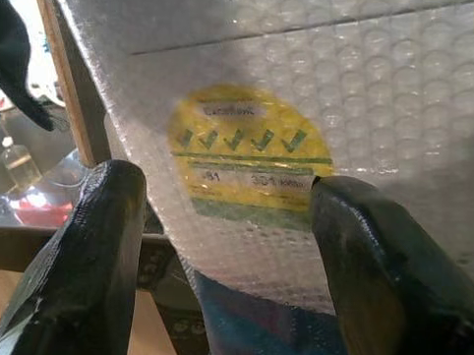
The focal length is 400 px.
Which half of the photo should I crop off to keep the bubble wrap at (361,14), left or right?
left
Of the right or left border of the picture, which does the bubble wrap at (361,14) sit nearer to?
right
